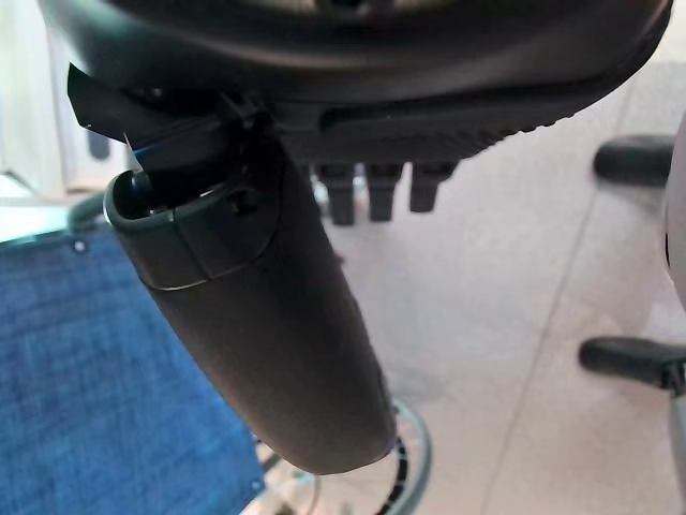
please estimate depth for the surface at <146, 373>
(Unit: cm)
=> ~42.1 cm.
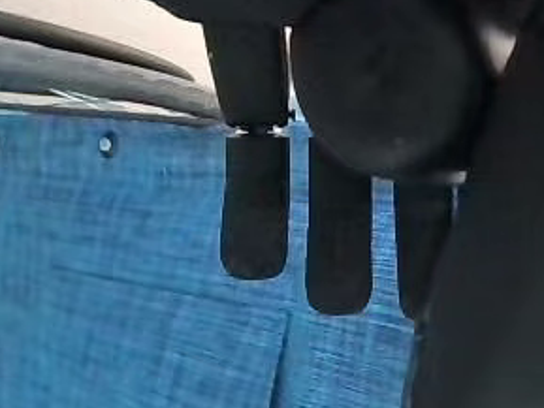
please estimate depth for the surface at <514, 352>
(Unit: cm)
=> ~6.0 cm.
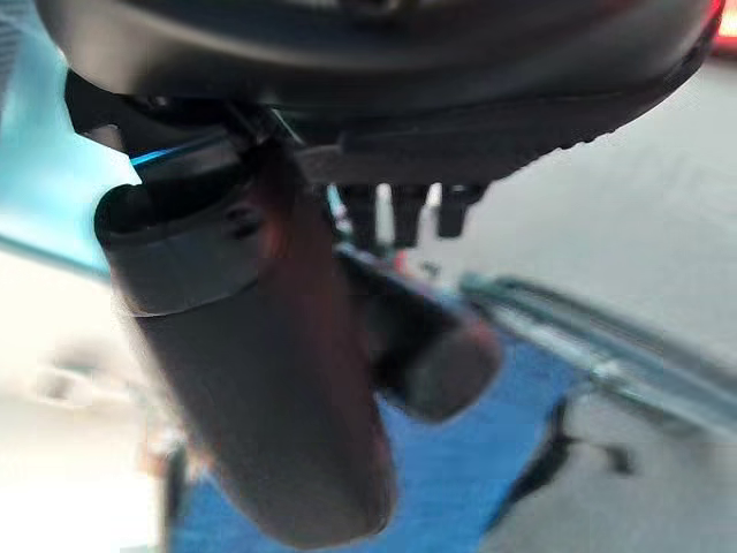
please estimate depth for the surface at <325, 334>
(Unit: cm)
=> ~6.8 cm.
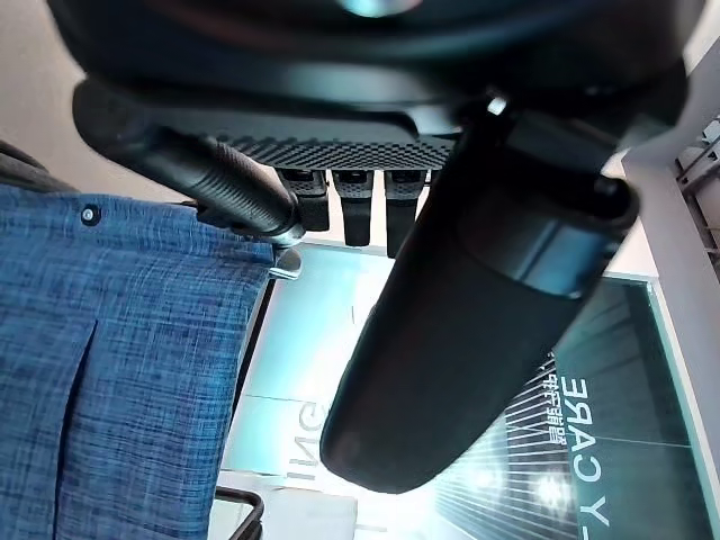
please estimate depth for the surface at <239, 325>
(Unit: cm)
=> ~23.3 cm.
